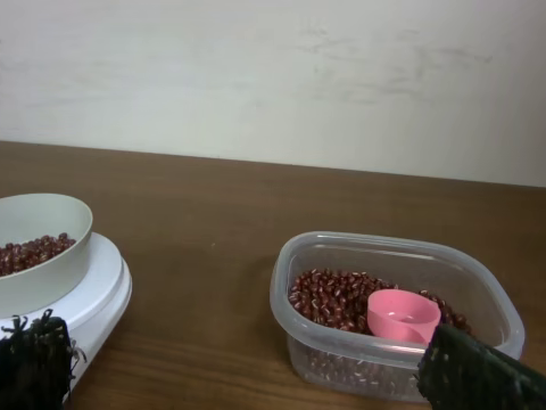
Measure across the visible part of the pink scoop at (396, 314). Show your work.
Physical size ≈ 4.3 cm
Edge pixels: (368, 310), (438, 321)
Size in the image = √((438 − 368)² + (321 − 310)²) = 71 px
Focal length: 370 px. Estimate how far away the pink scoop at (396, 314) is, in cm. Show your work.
Depth = focal length × physical size ÷ size in the image = 370 × 4.3 ÷ 71 = 22.4 cm
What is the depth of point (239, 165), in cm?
61.6
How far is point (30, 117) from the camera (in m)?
0.659
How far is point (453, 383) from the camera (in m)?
0.084
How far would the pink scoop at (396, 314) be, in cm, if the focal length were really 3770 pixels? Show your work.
Depth = focal length × physical size ÷ size in the image = 3770 × 4.3 ÷ 71 = 228.3 cm
